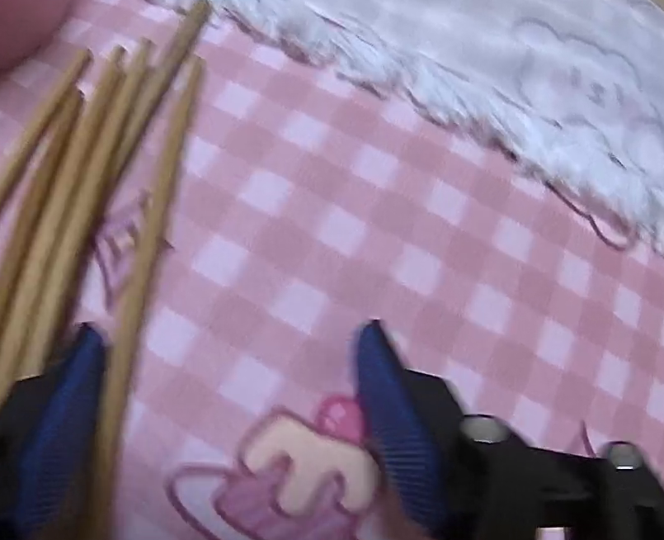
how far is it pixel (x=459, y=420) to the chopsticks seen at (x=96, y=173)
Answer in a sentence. As the crow flies, pixel (x=459, y=420) to the chopsticks seen at (x=96, y=173) is 111 mm.
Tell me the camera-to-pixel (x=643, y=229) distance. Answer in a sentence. The camera is separated from pixel (x=643, y=229) by 157 mm.
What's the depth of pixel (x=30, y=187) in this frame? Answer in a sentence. Pixel (x=30, y=187) has a depth from the camera of 126 mm.
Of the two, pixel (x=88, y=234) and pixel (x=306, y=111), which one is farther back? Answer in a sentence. From the camera's viewpoint, the farther of pixel (x=88, y=234) and pixel (x=306, y=111) is pixel (x=306, y=111).
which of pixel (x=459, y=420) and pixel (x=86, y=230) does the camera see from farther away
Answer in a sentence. Comparing pixel (x=86, y=230) and pixel (x=459, y=420), the more distant object is pixel (x=86, y=230).
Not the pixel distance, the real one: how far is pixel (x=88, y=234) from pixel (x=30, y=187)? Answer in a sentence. From pixel (x=88, y=234) to pixel (x=30, y=187) it is 25 mm.
